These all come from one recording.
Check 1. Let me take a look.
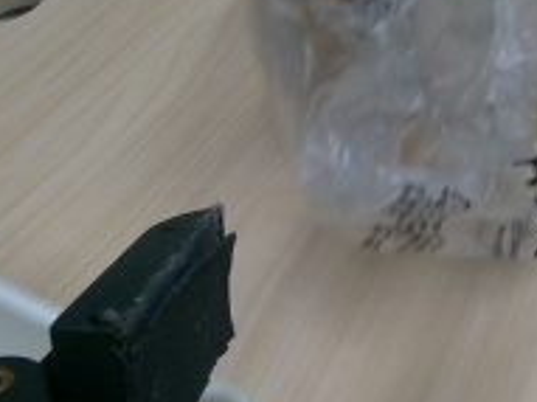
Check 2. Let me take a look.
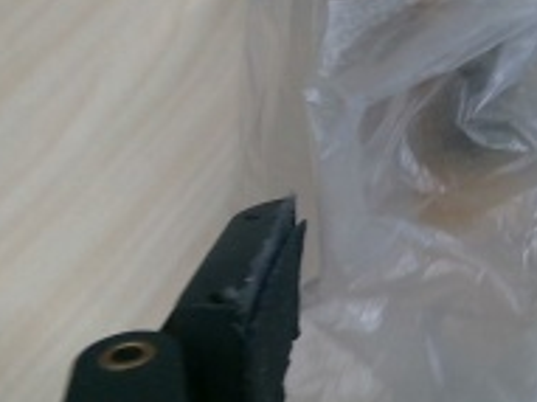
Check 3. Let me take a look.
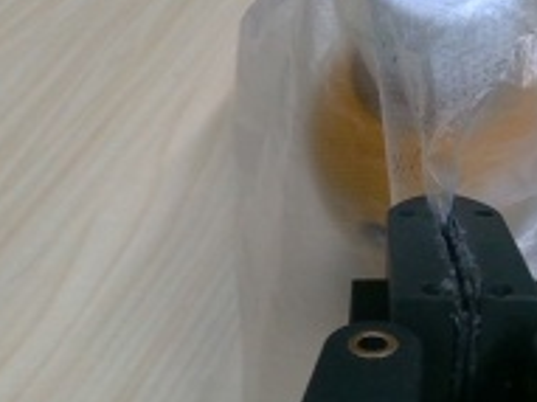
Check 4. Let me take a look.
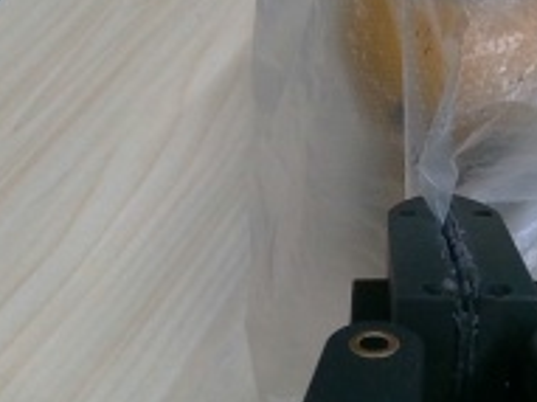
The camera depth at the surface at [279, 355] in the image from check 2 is 8.7 centimeters.
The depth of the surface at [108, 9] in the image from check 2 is 29.5 centimeters.
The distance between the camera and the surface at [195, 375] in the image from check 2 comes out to 7.5 centimeters.
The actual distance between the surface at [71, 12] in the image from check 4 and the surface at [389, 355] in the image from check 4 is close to 31.9 centimeters.
